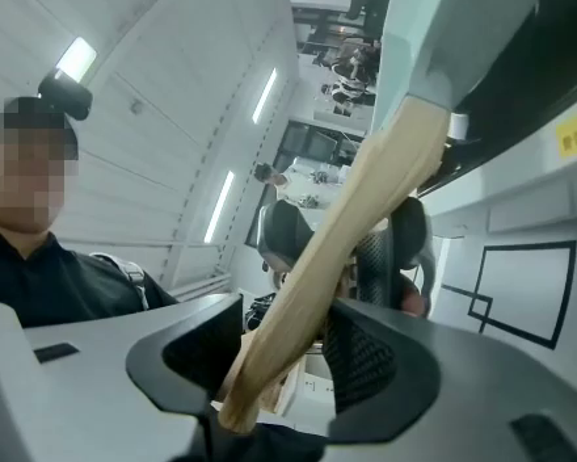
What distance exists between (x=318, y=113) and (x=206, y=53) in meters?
2.83

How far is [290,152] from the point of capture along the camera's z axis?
4314 millimetres

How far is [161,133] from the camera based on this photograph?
1.85 metres

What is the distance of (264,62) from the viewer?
2.96 metres

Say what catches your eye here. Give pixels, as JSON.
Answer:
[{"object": "handle", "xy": [324, 260]}]

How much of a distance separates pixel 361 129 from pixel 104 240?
5.18 metres

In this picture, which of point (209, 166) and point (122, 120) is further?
point (209, 166)

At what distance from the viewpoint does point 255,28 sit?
7.762 feet

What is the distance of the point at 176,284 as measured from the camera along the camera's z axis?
3061mm

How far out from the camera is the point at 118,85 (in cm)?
112.1

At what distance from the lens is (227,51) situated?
7.037ft

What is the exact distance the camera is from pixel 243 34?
2230mm

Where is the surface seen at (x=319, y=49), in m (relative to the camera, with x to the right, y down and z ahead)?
(0.845, -4.641, 3.821)

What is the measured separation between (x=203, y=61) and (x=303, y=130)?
2783mm

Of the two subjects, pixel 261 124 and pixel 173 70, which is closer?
pixel 173 70

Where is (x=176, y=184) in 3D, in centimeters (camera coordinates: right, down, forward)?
(-153.5, -60.3, 242.6)

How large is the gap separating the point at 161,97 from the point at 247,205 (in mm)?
2823

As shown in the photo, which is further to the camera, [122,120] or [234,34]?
[234,34]
